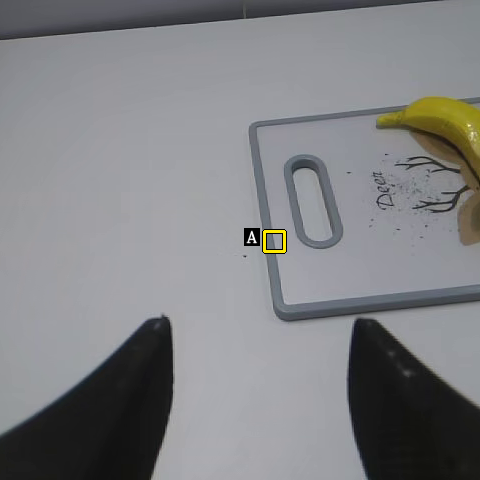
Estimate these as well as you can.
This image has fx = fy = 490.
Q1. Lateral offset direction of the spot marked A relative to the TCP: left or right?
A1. right

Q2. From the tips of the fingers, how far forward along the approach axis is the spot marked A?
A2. 0.287 m

